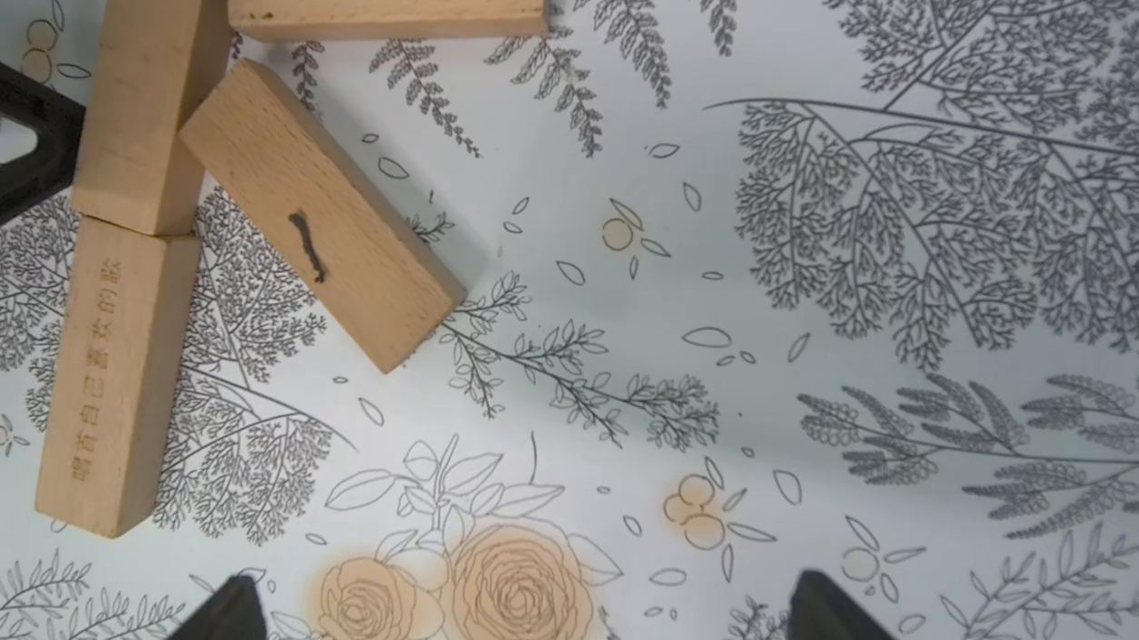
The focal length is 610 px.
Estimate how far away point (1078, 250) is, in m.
0.137
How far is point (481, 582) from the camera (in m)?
0.160
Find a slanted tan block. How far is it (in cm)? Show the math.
Pixel: (129, 297)
Edges: (87, 529), (140, 234)
Apparent span = sqrt((140 - 87)**2 + (529 - 234)**2) = 300 px
True span ~ 7.4 cm
Distance = focal length * true span / apparent span = 610 * 7.4 / 300 = 15.0 cm
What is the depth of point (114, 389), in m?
0.155
